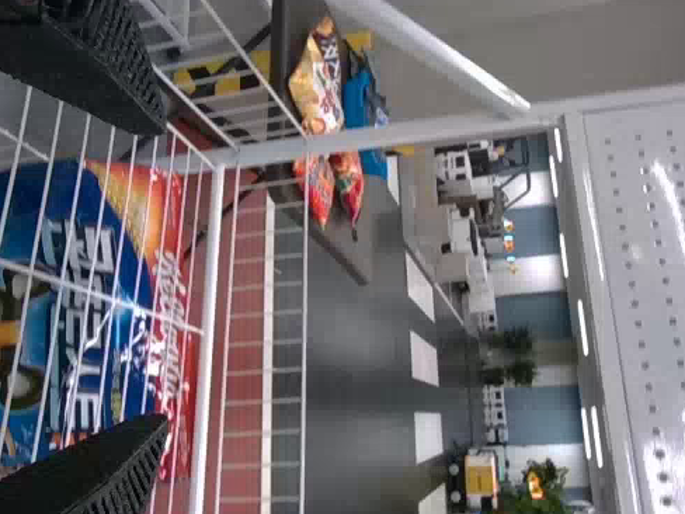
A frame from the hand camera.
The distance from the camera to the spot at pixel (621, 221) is 43.6 cm.
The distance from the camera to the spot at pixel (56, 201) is 45.8 cm.
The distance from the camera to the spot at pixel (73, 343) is 44.3 cm.
